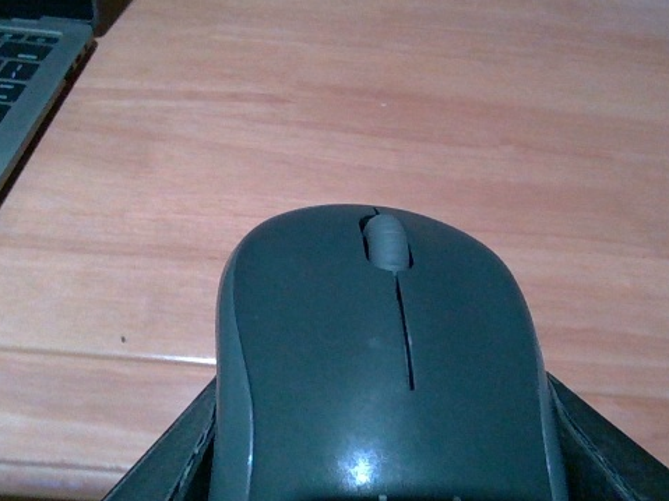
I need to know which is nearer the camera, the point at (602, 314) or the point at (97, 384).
Going with the point at (97, 384).
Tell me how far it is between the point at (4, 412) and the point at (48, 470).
They're about 2.6 cm apart.
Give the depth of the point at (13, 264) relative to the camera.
Depth: 21.7 cm.
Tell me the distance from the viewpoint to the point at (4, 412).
It's roughly 17.6 cm from the lens.
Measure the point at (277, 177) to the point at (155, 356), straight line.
I get 10.9 cm.
